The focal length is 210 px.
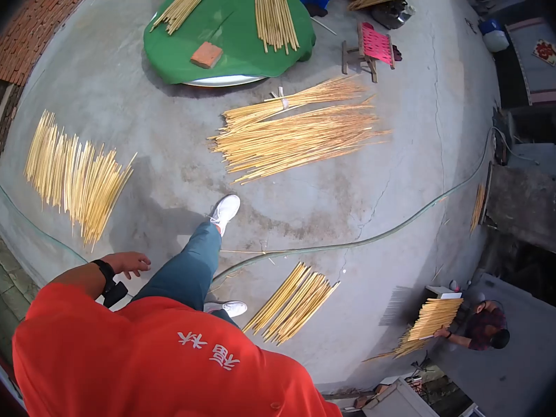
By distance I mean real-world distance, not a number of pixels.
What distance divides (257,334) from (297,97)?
144.3 centimetres

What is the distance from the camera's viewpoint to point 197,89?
0.973 m

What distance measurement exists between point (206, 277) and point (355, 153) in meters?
1.026

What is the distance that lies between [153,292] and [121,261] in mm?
111

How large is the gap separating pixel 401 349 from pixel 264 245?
5.877 feet

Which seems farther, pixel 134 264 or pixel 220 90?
pixel 220 90

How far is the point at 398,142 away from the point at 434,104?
0.633m

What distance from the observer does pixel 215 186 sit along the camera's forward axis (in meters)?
1.062

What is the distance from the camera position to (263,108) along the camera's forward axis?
3.304ft

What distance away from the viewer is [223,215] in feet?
3.344

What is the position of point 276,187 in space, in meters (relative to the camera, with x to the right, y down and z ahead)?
(-0.008, -0.109, 1.123)

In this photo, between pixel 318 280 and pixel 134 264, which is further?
pixel 318 280

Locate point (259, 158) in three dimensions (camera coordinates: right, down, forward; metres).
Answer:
(-0.092, -0.257, 1.080)

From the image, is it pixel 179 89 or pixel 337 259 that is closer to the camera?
pixel 179 89

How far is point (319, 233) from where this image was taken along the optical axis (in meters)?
1.204

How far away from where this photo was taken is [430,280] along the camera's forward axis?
145.7 centimetres

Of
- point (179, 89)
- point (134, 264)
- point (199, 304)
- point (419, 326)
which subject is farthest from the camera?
point (419, 326)

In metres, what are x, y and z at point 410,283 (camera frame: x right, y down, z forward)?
(1.063, 0.600, 1.394)

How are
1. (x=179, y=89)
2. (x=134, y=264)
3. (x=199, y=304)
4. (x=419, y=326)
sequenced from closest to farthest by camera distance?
(x=134, y=264), (x=199, y=304), (x=179, y=89), (x=419, y=326)

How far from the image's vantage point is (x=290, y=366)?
25.8cm

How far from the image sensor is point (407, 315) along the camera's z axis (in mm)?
1438

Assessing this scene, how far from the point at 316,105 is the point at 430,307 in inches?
63.67

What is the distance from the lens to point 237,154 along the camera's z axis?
41.28 inches
